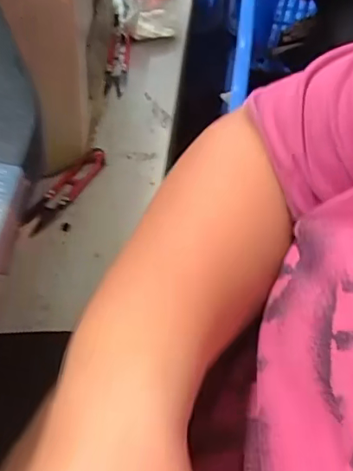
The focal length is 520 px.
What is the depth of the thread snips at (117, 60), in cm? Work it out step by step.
Edge pixels: (126, 33), (117, 97)
True span ≈ 6.9 cm
Span in the image = √((126 − 117)² + (97 − 33)²) = 65 px
Depth = focal length × true span / span in the image = 520 × 6.9 / 65 = 55.2 cm
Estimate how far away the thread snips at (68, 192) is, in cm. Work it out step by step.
Edge pixels: (21, 225), (102, 150)
True span ≈ 9.4 cm
Span in the image = √((102 − 21)² + (225 − 150)²) = 110 px
Depth = focal length × true span / span in the image = 520 × 9.4 / 110 = 44.4 cm
